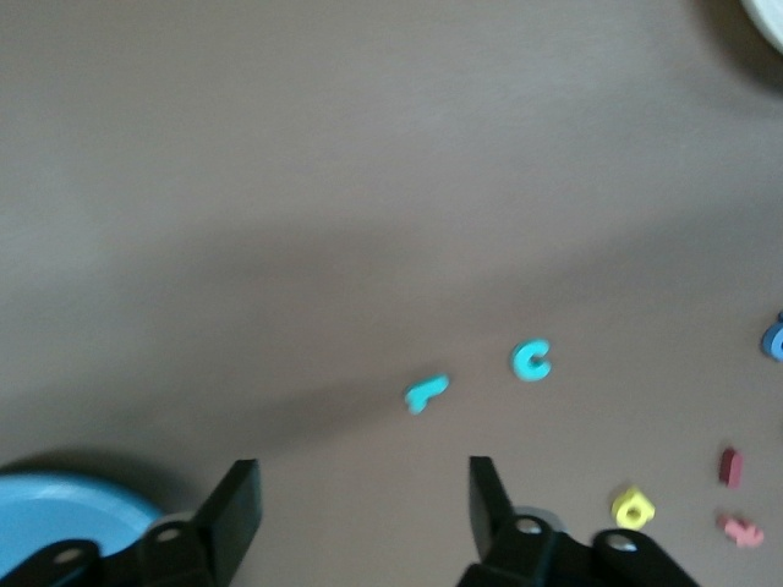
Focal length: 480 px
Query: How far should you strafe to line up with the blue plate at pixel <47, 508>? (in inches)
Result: Left by 8 in
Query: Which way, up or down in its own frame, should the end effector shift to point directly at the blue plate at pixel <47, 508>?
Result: Down
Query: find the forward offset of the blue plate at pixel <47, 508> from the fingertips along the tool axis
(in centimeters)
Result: 13 cm
